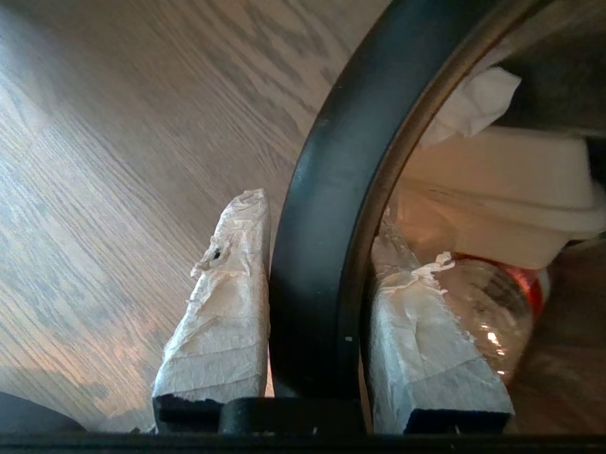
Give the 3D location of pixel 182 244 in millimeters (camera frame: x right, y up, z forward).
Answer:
(-143, -21, 473)

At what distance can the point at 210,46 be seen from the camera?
436 mm

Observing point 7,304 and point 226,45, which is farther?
point 7,304

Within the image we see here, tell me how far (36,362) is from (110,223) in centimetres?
23.9

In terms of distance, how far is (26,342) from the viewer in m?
0.53

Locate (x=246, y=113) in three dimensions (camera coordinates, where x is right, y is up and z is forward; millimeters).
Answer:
(-63, 124, 440)

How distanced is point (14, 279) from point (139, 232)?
0.21 metres

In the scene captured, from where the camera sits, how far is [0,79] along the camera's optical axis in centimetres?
48.0

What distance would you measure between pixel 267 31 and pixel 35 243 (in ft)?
1.30

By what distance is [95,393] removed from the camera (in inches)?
20.62

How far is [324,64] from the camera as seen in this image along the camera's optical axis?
42.0 centimetres

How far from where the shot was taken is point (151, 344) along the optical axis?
19.61 inches

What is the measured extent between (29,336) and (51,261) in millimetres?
118

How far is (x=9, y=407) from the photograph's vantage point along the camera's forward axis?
47.5 cm

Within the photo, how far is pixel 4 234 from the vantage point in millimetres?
513

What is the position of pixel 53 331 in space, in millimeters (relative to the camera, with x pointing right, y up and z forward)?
(-337, -142, 521)

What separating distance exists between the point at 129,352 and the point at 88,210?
18.9 centimetres

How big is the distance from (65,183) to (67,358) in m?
0.24

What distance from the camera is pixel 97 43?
0.46m
